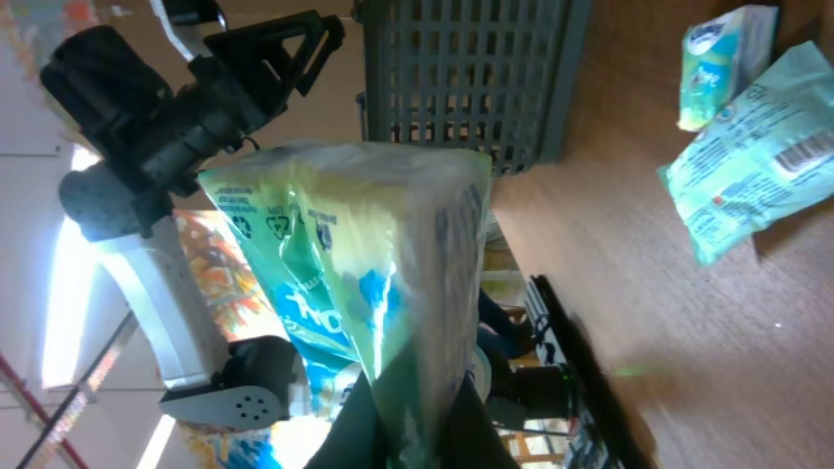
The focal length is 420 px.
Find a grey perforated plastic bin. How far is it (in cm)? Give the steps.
Location: (473, 59)
Opposite edges: (366, 87), (571, 87)
Span in pixels = 571 - 366 = 205 px
Physical span ~ 27.3 cm
Distance = focal length * physical span / span in pixels = 420 * 27.3 / 205 = 55.9 cm
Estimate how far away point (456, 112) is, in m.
0.56
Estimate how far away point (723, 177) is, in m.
0.27
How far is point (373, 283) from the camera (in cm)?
6.8
